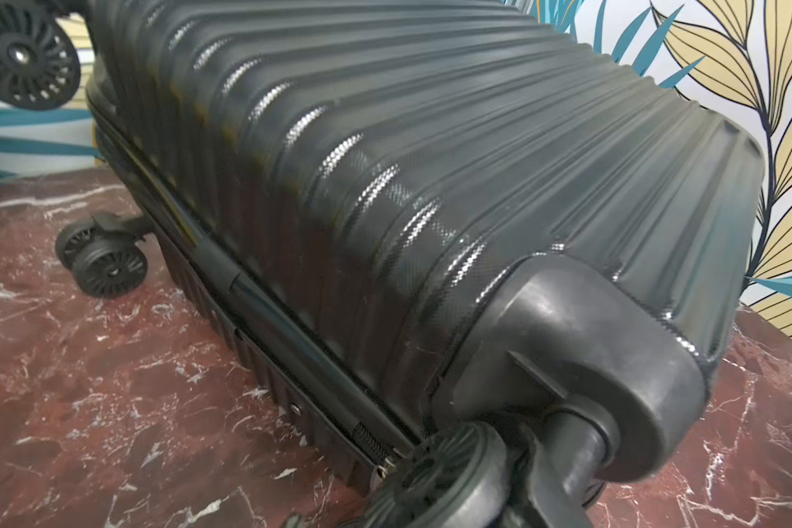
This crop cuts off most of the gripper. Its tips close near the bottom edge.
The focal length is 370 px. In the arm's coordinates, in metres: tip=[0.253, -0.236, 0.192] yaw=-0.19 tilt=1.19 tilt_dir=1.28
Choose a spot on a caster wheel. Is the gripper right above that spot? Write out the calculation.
Caster wheel: at (439, 513)
Spot straight below the gripper: (401, 524)
Error right in the picture ~ 0.007 m
Error up in the picture ~ 0.000 m
Picture right, in the arm's axes = (cos(yaw), sin(yaw)) = (cos(-0.19), sin(-0.19)) = (0.982, -0.189)
Picture up, in the arm's axes = (-sin(yaw), cos(yaw)) = (0.189, 0.982)
Move = error right * picture right + error up * picture up = 0.007 * (0.982, -0.189) + 0.000 * (0.189, 0.982) = (0.007, -0.001) m
Target = tip + move = (0.253, -0.236) + (0.007, -0.001) = (0.260, -0.237) m
Distance to move = sqrt(0.007**2 + (-0.001)**2) = 0.007 m
Lined up (within 0.02 m)? 0.007 < 0.02, so yes
